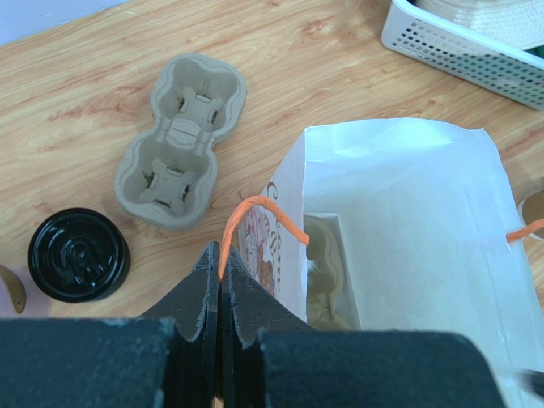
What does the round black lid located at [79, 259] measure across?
91 mm wide.
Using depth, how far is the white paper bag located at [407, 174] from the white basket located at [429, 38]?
I get 338 mm.
